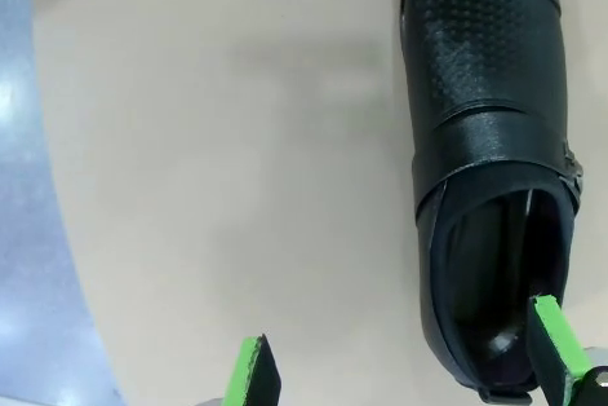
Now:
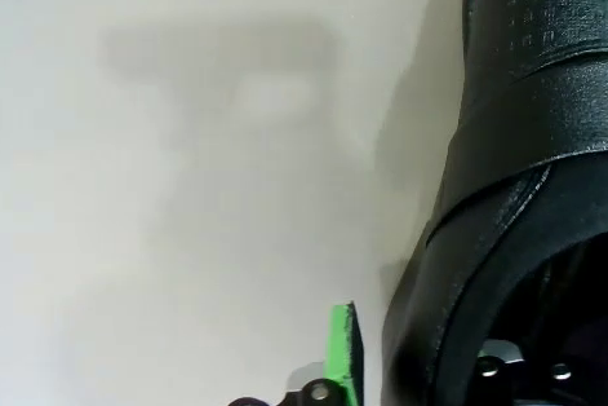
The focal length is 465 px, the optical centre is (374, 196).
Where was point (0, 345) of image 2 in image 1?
[134, 290]
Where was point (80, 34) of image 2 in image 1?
[209, 94]
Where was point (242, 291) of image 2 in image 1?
[306, 256]
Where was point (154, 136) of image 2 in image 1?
[256, 157]
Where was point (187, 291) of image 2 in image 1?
[271, 254]
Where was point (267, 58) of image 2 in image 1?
[325, 113]
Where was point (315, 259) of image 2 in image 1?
[353, 237]
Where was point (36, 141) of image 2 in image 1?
[179, 157]
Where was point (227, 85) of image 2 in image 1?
[301, 129]
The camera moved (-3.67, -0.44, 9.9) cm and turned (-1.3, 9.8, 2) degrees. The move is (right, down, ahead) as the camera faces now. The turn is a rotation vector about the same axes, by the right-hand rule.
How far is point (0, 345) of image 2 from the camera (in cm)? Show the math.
Match in image 1: (134, 290)
Lens distortion: too large to triangulate
Depth ≈ 15.8 cm
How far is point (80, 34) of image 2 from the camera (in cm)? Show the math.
Match in image 1: (209, 94)
Lens distortion: too large to triangulate
Depth ≈ 13.1 cm
